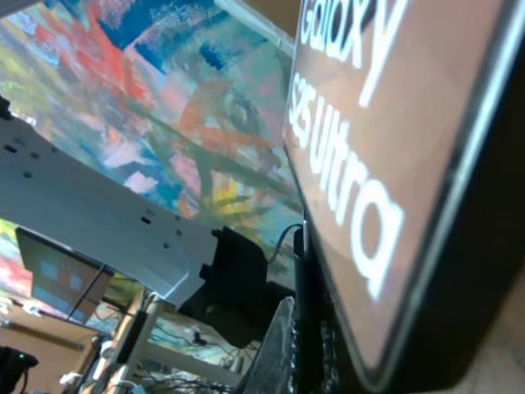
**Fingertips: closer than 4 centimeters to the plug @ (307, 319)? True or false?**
true

